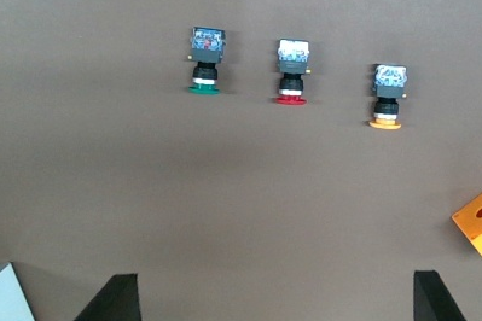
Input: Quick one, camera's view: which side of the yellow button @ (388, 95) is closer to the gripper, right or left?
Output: left
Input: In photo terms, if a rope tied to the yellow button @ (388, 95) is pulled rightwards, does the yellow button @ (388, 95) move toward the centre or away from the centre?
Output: away from the centre
